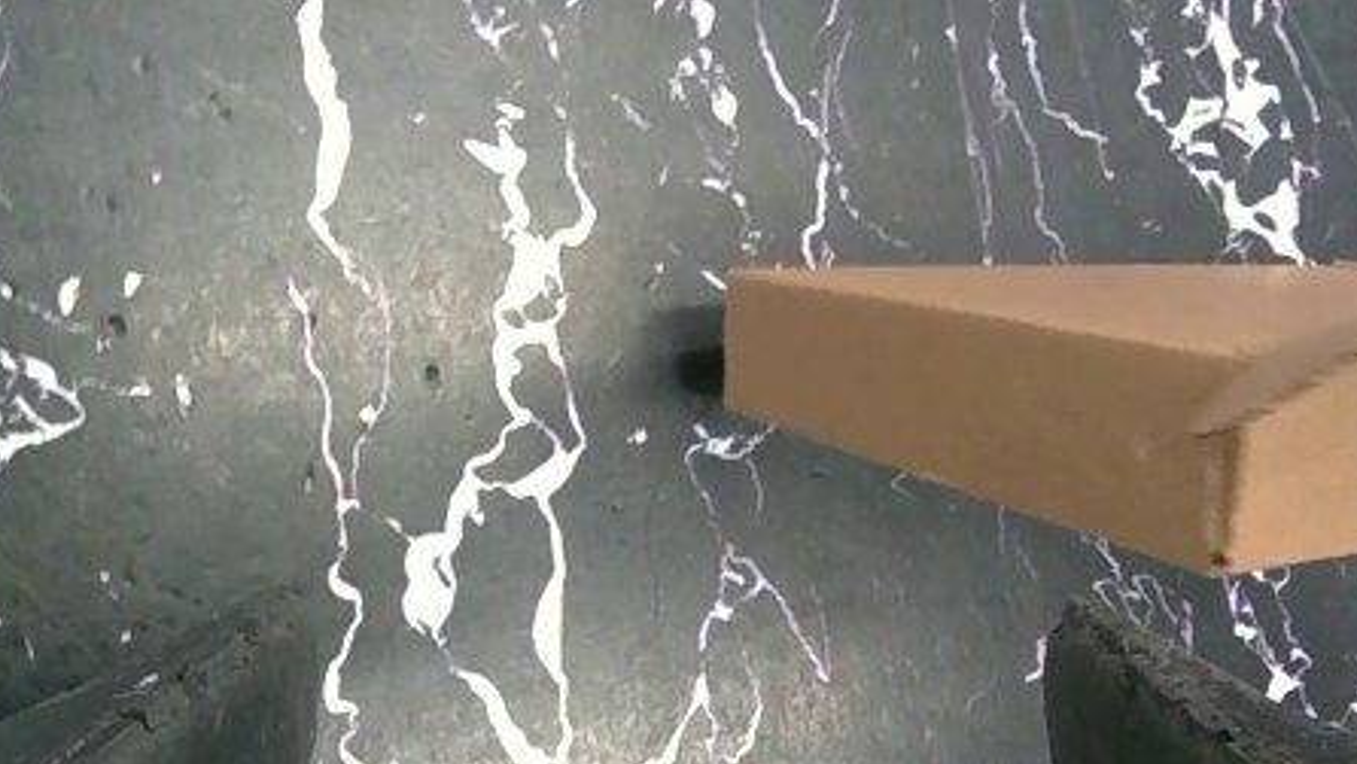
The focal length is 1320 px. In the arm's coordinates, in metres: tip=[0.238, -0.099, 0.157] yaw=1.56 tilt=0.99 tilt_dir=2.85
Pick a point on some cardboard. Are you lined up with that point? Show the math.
Cardboard: at (1236, 415)
Where the gripper would land if lowered vertically: (420, 563)
Error right in the picture ≈ 0.081 m
Error up in the picture ≈ 0.023 m
Picture right, in the arm's axes = (cos(yaw), sin(yaw)) = (cos(1.56), sin(1.56)) = (0.011, 1.000)
Picture up, in the arm's axes = (-sin(yaw), cos(yaw)) = (-1.000, 0.011)
Move = error right · picture right + error up · picture up = 0.081 · (0.011, 1.000) + 0.023 · (-1.000, 0.011) = (-0.022, 0.081) m
Target = tip + move = (0.238, -0.099) + (-0.022, 0.081) = (0.216, -0.018) m
Length of the move = √((-0.022)² + 0.081²) = 0.084 m
Lined up (within 0.02 m)? 0.084 ≥ 0.02, so no
